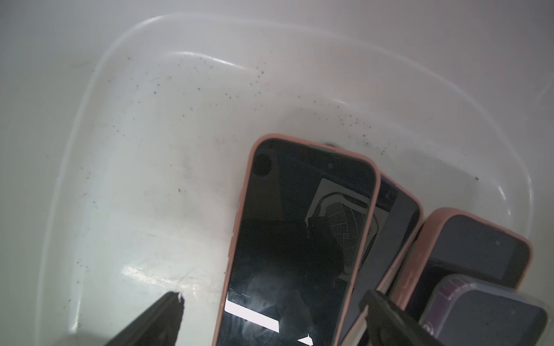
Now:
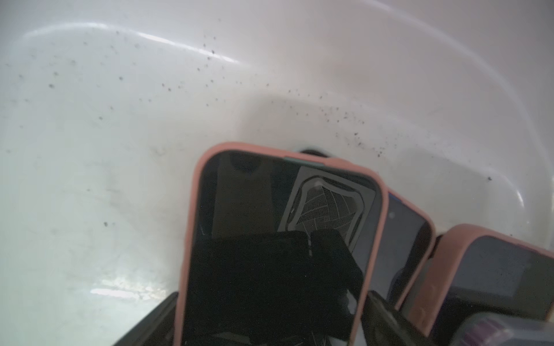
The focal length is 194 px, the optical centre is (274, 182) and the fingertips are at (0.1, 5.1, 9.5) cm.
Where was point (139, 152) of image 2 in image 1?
[206, 140]
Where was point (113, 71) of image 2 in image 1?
[194, 84]
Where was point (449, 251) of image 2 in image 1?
[432, 226]
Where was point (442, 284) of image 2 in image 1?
[425, 250]
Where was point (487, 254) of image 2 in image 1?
[462, 230]
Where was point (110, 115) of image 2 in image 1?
[189, 114]
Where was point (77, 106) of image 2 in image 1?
[169, 107]
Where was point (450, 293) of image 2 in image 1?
[431, 260]
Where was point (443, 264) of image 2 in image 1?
[427, 234]
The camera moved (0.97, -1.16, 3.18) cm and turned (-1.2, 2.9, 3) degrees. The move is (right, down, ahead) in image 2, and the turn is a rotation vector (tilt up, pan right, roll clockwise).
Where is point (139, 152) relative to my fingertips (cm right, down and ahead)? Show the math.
Match in image 1: (206, 140)
Lens distortion: small
With the camera's turn undone = (206, 140) rotated by (1.2, -2.9, -3) degrees = (192, 139)
Disparity in x = 192 - 139 = 53 px
Pixels from centre = 192 - 274 = -82 px
Depth = (focal length · move right - pixels from centre · move ahead) / disparity = (194 · 0.97 - (-82) · 3.18) / 53 = (188.18 - (-260.76)) / 53 = 448.94 / 53 = 8.5 cm
Right of the camera = (x - centre x) · depth / focal length = (139 - 274) · 8.5 / 194 = -5.9 cm
Down from the camera = (y - centre y) · depth / focal length = (152 - 182) · 8.5 / 194 = -1.3 cm
Offset = (right, down, depth) - fingertips = (-5.9, -1.3, 8.5) - (0.1, 5.1, 9.5) = (-6.0, -6.4, -1.0) cm
Between the fingers? no
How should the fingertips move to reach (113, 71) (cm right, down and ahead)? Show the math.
Match in image 1: (194, 84)
Lens distortion: small
With the camera's turn undone = (194, 84) rotated by (1.2, -2.9, -3) degrees = (176, 81)
Disparity in x = 176 - 113 = 63 px
Pixels from centre = 176 - 274 = -98 px
Depth = (focal length · move right - pixels from centre · move ahead) / disparity = (194 · 0.97 - (-98) · 3.18) / 63 = (188.18 - (-311.64)) / 63 = 499.82 / 63 = 7.9 cm
Right of the camera ≈ -6.6 cm
Down from the camera ≈ -4.2 cm
Offset = (right, down, depth) - fingertips = (-6.6, -4.2, 7.9) - (0.1, 5.1, 9.5) = (-6.7, -9.3, -1.6) cm
Between the fingers? no
